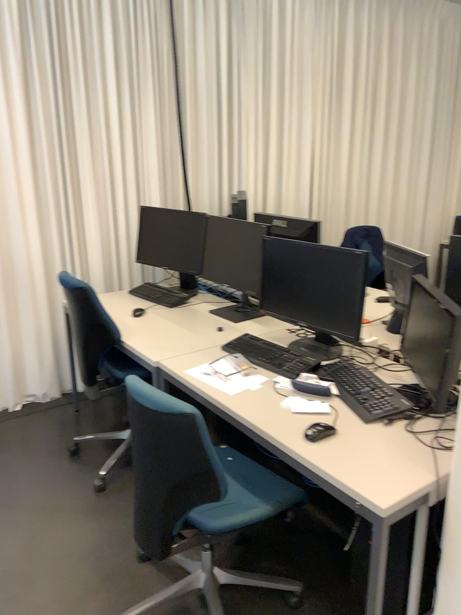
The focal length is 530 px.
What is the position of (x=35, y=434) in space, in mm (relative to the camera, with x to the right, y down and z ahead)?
(-1131, 736, 3095)

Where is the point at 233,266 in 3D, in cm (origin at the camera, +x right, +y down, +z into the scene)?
(2, -21, 277)

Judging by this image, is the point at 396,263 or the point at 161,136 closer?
the point at 396,263

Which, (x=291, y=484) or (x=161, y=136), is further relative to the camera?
(x=161, y=136)

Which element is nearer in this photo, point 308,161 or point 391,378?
point 391,378

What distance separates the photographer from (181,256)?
3132 millimetres

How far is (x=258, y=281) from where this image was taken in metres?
2.50

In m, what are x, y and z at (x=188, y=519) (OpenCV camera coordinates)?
(-0.14, 0.69, 1.75)

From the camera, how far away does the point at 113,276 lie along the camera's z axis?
3.62 m

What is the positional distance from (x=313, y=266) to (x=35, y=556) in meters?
1.64

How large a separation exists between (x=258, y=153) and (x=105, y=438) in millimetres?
2347

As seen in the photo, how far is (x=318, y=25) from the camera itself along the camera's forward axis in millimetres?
4080

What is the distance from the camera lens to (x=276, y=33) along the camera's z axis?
3.88 meters

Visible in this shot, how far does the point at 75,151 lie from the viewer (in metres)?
3.27

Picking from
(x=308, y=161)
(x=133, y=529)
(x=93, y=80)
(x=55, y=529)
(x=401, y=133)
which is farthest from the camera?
(x=401, y=133)

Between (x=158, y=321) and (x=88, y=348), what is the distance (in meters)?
0.41

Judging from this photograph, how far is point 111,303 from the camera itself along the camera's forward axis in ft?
10.1

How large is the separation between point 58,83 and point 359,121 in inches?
101

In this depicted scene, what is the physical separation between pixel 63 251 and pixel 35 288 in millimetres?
294

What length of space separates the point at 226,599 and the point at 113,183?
2.51 m

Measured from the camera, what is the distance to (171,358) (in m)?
2.29

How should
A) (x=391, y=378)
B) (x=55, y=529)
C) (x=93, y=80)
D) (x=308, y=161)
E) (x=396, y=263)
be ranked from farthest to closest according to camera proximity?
(x=308, y=161) → (x=93, y=80) → (x=396, y=263) → (x=55, y=529) → (x=391, y=378)

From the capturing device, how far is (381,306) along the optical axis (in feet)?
9.24
